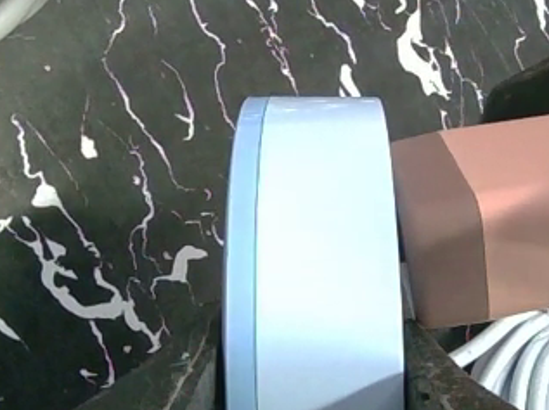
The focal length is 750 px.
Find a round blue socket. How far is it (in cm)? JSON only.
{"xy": [314, 308], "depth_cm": 11.4}
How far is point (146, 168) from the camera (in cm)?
24.2
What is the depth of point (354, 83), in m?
0.315
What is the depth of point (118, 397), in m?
0.100
